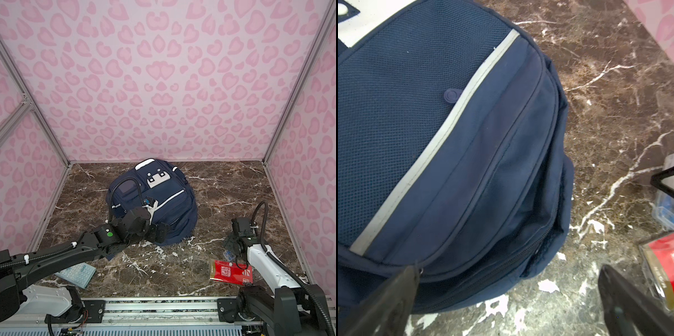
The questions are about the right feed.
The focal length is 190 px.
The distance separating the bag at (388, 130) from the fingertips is 0.134 metres.
